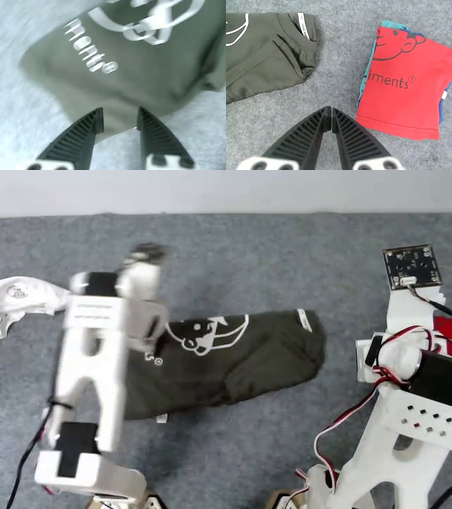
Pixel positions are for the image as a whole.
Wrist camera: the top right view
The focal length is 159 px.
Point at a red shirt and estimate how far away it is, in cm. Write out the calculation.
Position in the image: (402, 85)
Edges: (394, 135), (417, 33)
Span in pixels = sqrt((417 - 394)**2 + (135 - 33)**2) = 105 px
Physical span ~ 17.5 cm
Distance from the camera = focal length * physical span / span in pixels = 159 * 17.5 / 105 = 26.5 cm
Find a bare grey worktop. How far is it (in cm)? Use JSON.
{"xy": [339, 70], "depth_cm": 30.4}
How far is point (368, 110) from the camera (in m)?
0.27
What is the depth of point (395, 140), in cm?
31.8
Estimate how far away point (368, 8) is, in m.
0.32
